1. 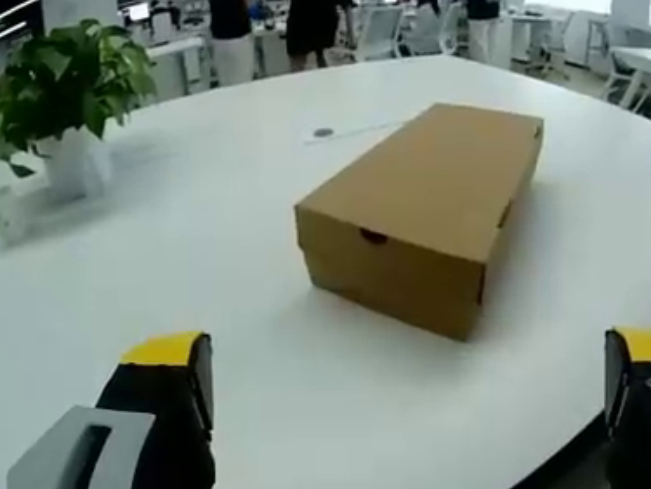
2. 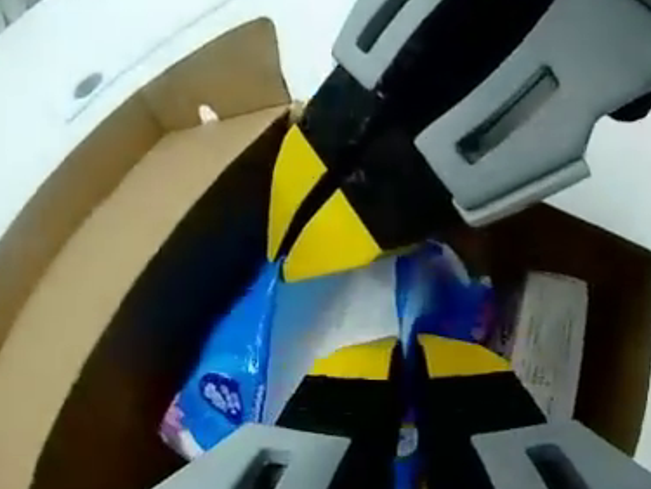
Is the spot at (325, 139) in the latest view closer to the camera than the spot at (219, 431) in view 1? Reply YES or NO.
YES
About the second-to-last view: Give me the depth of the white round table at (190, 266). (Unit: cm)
39.6 centimetres
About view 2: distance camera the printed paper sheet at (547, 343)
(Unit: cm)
10.8 centimetres
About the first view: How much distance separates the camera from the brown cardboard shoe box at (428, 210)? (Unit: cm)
26.6 centimetres
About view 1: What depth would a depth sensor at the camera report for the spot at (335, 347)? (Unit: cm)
29.3 centimetres
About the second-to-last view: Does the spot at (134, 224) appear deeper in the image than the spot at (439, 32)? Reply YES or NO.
NO
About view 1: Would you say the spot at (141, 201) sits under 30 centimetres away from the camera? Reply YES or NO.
NO
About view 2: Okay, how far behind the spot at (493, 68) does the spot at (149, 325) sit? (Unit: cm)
4.3 centimetres
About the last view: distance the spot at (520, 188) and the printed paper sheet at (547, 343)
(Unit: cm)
7.2 centimetres
